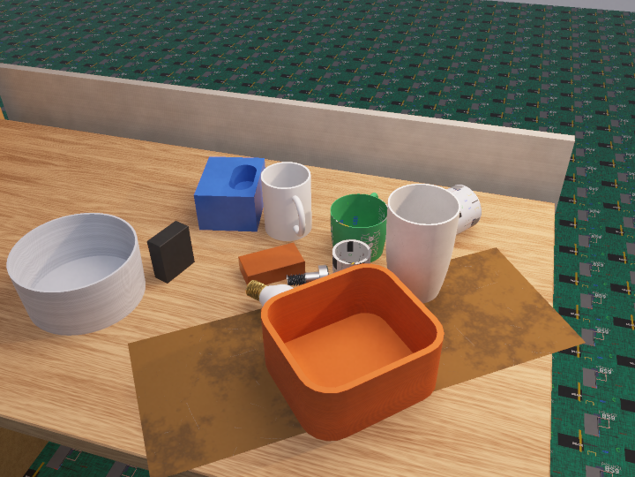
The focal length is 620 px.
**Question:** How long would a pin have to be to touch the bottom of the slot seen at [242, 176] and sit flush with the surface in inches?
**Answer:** 1.3 inches.

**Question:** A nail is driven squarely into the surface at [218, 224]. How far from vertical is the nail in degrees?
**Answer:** 90°.

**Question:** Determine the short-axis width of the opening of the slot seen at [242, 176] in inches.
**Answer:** 1.6 inches.

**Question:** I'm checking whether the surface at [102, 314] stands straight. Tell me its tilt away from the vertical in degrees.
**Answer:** 3°.

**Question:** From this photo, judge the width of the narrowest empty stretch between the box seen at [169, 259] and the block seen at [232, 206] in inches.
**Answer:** 2.9 inches.

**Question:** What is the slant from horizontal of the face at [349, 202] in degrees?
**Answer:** 89°.

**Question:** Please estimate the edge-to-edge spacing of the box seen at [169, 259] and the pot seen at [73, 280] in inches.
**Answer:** 0.5 inches.

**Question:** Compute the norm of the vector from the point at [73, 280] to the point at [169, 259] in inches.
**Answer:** 6.2 inches.

